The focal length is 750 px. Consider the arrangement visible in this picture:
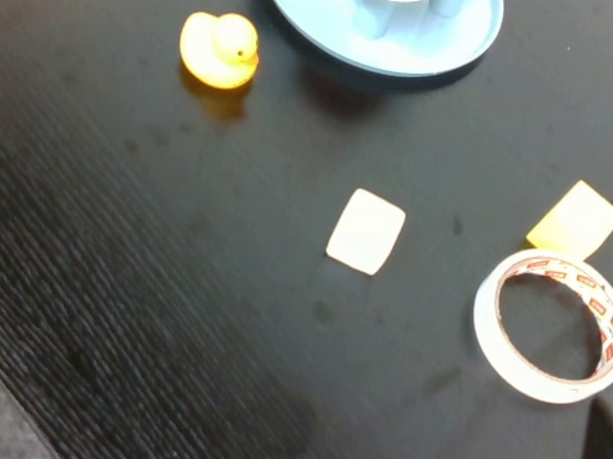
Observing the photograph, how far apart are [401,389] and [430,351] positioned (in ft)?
0.106

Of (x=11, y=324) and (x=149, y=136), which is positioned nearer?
(x=11, y=324)

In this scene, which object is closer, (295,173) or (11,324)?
(11,324)

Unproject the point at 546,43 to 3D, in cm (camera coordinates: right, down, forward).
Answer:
(19.6, -15.3, 61.5)

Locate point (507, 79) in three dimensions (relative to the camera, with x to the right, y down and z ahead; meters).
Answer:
(0.156, -0.117, 0.584)

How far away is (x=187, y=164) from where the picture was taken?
0.478 meters

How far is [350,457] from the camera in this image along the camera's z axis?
410 millimetres

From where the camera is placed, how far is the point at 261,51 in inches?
21.18

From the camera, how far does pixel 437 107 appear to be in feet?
1.811

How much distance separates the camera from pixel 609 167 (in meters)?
0.563

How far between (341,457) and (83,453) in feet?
0.438

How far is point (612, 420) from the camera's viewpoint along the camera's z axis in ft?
0.333

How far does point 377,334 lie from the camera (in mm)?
449

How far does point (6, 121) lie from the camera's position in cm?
46.3

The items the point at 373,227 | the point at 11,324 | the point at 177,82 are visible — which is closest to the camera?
the point at 11,324

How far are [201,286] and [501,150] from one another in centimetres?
24.6

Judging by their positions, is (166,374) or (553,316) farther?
(553,316)

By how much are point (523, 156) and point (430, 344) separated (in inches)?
6.96

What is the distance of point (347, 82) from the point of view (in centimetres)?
54.3

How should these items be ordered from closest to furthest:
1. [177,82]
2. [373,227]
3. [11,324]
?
[11,324] < [373,227] < [177,82]

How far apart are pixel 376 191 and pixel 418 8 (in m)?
0.178

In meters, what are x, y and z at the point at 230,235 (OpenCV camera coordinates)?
(-0.046, 0.003, 0.460)

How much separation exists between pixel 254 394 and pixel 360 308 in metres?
0.085
